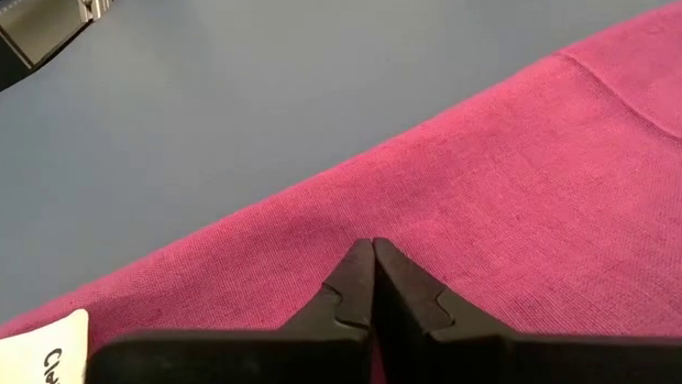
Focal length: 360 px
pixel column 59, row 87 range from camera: 19.2 cm
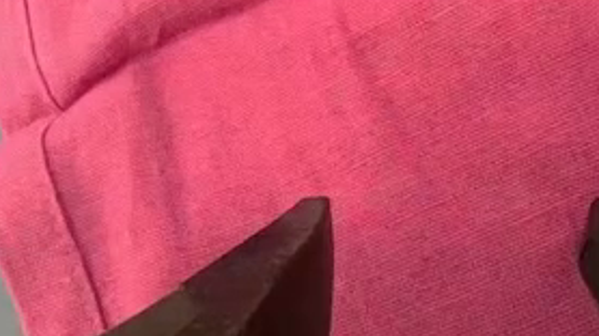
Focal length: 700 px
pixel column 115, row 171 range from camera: 14.2 cm
